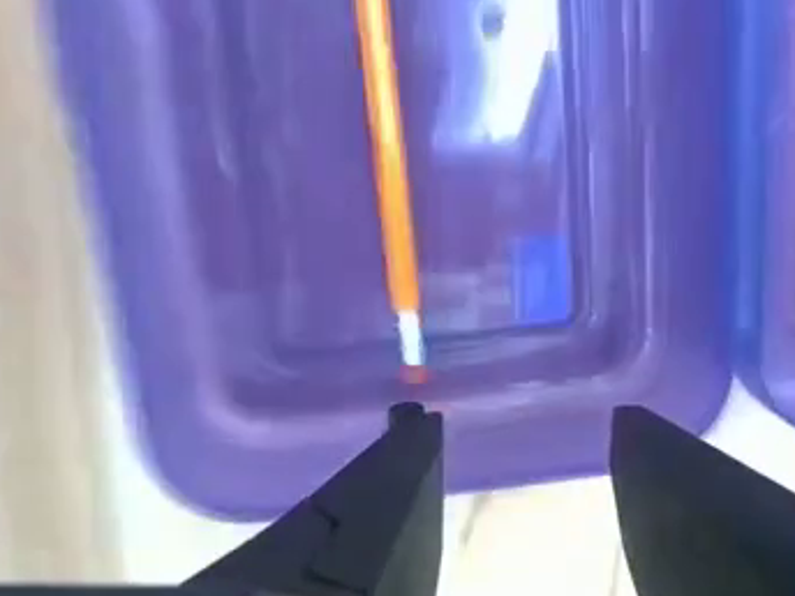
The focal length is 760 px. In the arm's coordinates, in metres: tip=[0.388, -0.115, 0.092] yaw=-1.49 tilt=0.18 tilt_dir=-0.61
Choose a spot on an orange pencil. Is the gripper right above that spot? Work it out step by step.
Orange pencil: pixel (391, 209)
Spot straight below the gripper: (456, 293)
Error right in the image ≈ -0.017 m
Error up in the image ≈ 0.023 m
Image right, in the arm's axes = (cos(yaw), sin(yaw)) = (cos(-1.49), sin(-1.49)) = (0.081, -0.997)
Image up, in the arm's axes = (-sin(yaw), cos(yaw)) = (0.997, 0.081)
Move = error right · image right + error up · image up = -0.017 · (0.081, -0.997) + 0.023 · (0.997, 0.081) = (0.022, 0.019) m
Goal = tip + move = (0.388, -0.115) + (0.022, 0.019) = (0.410, -0.096) m
Distance to move = √(0.022² + 0.019²) = 0.029 m
Lined up (within 0.02 m)? 0.029 ≥ 0.02, so no
